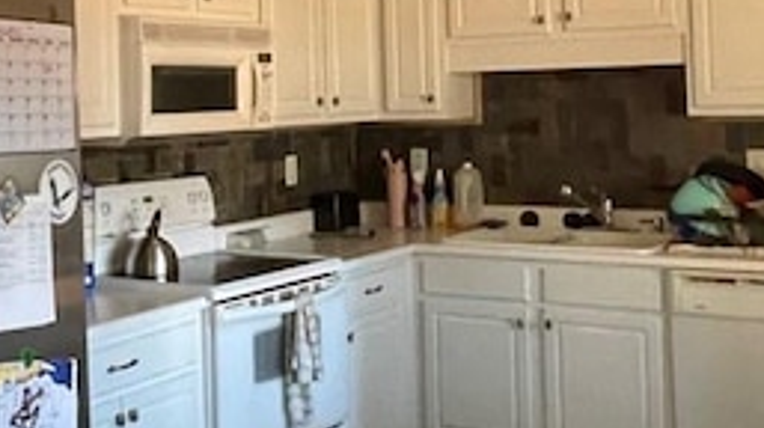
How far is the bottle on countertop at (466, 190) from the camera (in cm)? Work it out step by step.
Edge pixels: (468, 160), (468, 227)
Physical size ≈ 29.4 cm
Apparent size = 227 − 160 = 67 px
Focal length ≈ 1200 px
Distance from the camera = focal length × physical size ÷ apparent size = 1200 × 29.4 ÷ 67 = 526.6 cm
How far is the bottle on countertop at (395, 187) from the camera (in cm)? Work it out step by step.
Edge pixels: (394, 152), (400, 233)
Physical size ≈ 35.1 cm
Apparent size = √((400 − 394)² + (233 − 152)²) = 81 px
Distance from the camera = focal length × physical size ÷ apparent size = 1200 × 35.1 ÷ 81 = 520.0 cm
